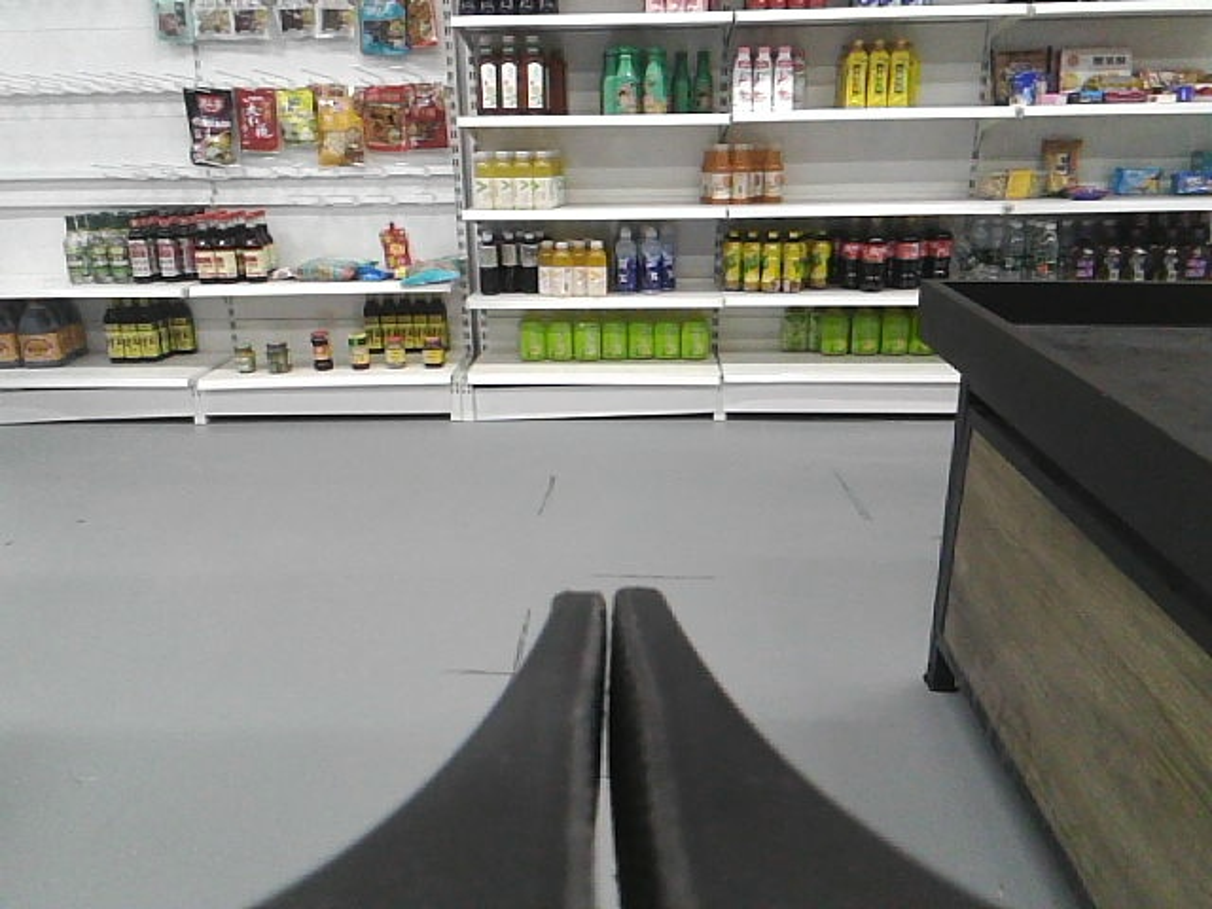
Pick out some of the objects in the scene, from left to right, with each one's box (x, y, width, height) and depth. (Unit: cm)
1. small glass jar: [235, 345, 23, 28], 325.0 cm
2. red snack bag: [237, 87, 45, 66], 322.6 cm
3. small glass jar: [267, 343, 25, 32], 320.1 cm
4. small glass jar: [311, 330, 22, 41], 321.3 cm
5. small glass jar: [348, 331, 23, 40], 320.7 cm
6. red snack bag: [362, 85, 47, 67], 320.8 cm
7. small glass jar: [384, 335, 23, 34], 324.6 cm
8. red snack bag: [405, 83, 44, 67], 321.2 cm
9. small glass jar: [422, 335, 23, 32], 329.3 cm
10. white store shelf: [462, 203, 265, 19], 305.6 cm
11. white store shelf: [466, 292, 257, 20], 311.5 cm
12. green bottle: [672, 51, 21, 63], 310.8 cm
13. green bottle: [693, 49, 21, 65], 313.4 cm
14. white store shelf: [723, 288, 195, 21], 310.8 cm
15. yellow bottle: [839, 40, 30, 68], 294.0 cm
16. yellow bottle: [865, 40, 25, 68], 290.4 cm
17. yellow bottle: [888, 38, 25, 70], 290.1 cm
18. black checkout counter: [920, 282, 292, 627], 115.0 cm

